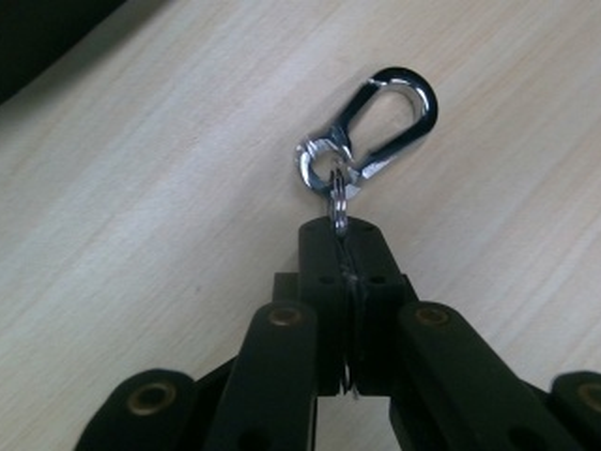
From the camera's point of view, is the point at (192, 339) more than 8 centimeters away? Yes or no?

yes

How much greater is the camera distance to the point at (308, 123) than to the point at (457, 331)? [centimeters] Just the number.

5

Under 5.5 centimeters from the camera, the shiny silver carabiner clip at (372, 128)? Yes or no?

no

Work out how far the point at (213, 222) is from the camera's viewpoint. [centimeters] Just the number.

12

